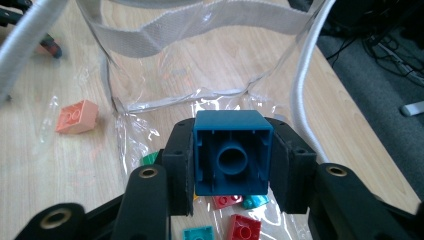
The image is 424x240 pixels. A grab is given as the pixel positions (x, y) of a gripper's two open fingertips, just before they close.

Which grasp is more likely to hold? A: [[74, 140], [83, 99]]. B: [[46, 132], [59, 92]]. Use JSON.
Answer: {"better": "A", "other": "misses"}

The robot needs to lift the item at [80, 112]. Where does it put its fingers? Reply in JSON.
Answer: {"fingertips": [[79, 147], [90, 93]]}

